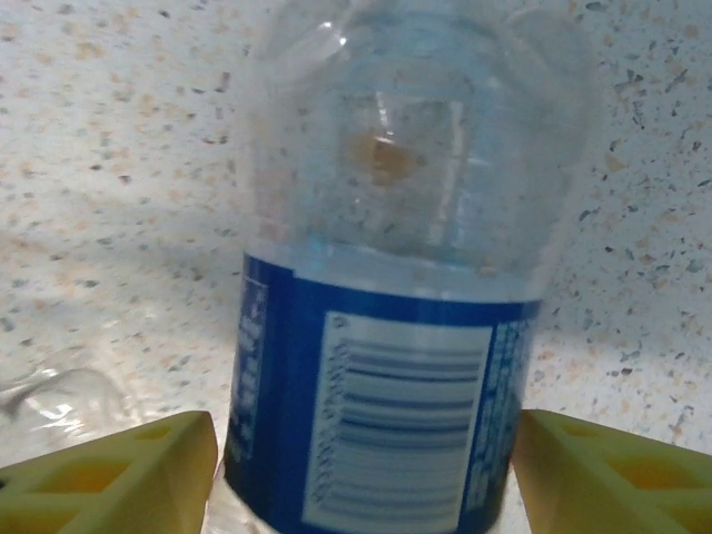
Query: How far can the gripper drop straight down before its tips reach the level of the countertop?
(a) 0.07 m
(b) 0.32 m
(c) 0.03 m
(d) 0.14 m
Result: c
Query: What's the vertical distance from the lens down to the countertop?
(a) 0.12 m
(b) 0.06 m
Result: a
